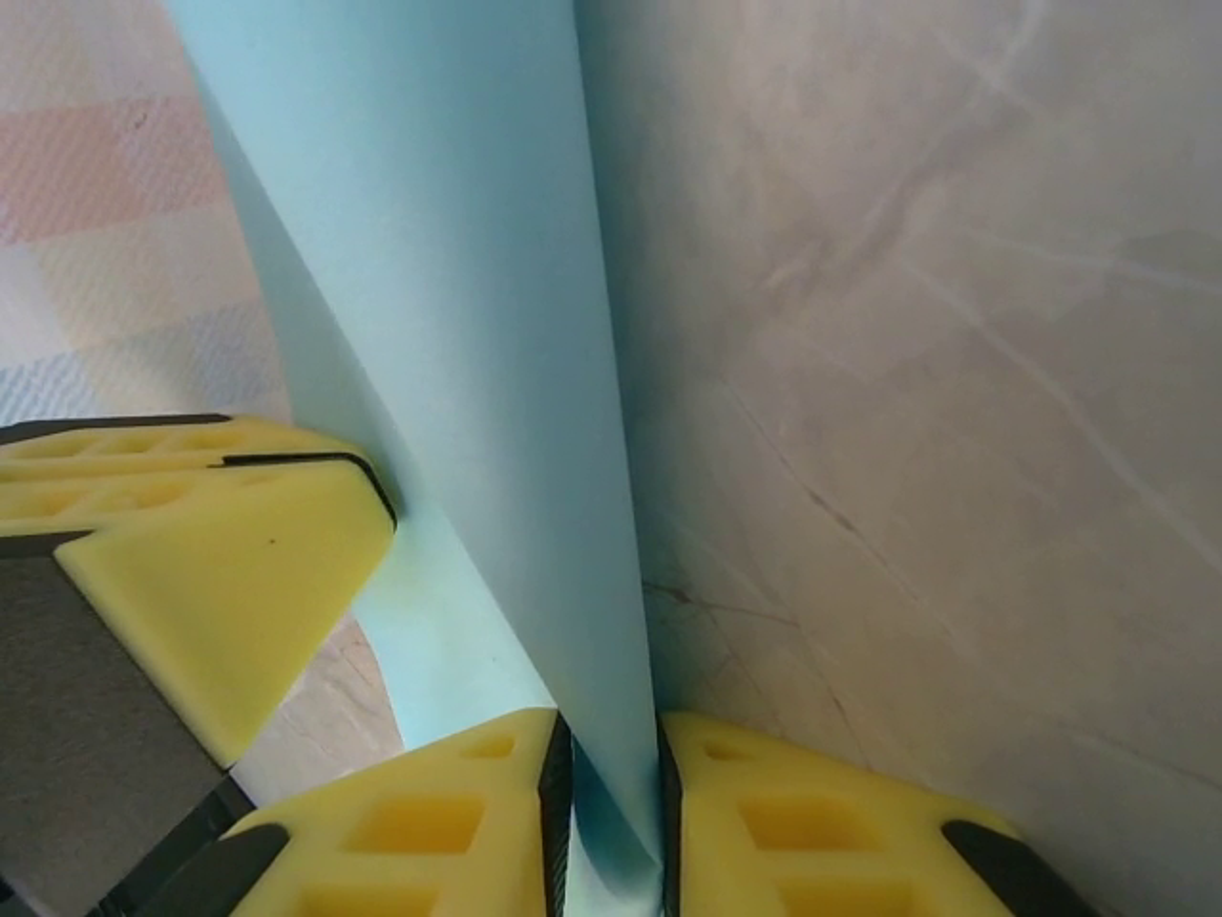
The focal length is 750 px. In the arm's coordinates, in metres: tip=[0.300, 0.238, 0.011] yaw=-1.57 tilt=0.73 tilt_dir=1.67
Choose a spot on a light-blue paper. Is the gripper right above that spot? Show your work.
Light-blue paper: pixel (405, 142)
Spot straight below the gripper: (614, 744)
Offset right in the image ≈ -0.029 m
Offset up in the image ≈ 0.067 m
Image right, in the arm's axes = (cos(yaw), sin(yaw)) = (cos(-1.57), sin(-1.57)) = (0.001, -1.000)
Image up, in the arm's axes = (-sin(yaw), cos(yaw)) = (1.000, 0.001)
Move = offset right * image right + offset up * image up = -0.029 * (0.001, -1.000) + 0.067 * (1.000, 0.001) = (0.067, 0.029) m
Goal = tip + move = (0.300, 0.238) + (0.067, 0.029) = (0.367, 0.267) m
Length of the move = sqrt(0.067^2 + 0.029^2) = 0.073 m
Lined up (within 0.02 m)? 0.073 >= 0.02, so no
